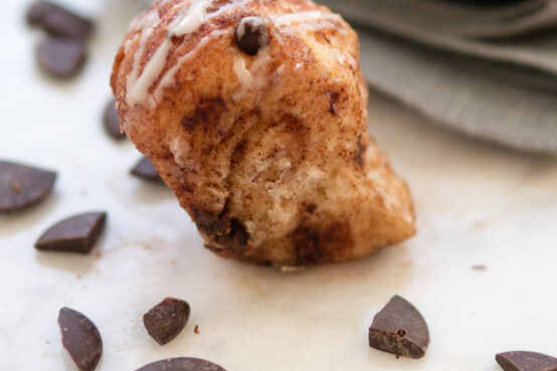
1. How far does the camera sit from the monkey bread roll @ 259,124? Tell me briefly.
Maybe 27.2 centimetres.
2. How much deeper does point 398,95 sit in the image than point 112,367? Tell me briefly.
6.4 centimetres more distance.
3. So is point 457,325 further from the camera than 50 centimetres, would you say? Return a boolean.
false
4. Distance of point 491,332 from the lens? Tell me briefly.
Roughly 27.9 centimetres from the viewpoint.
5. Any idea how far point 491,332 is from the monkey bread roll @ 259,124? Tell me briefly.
Around 5.9 centimetres, point to point.
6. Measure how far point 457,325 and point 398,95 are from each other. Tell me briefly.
Somewhere around 6.9 centimetres.
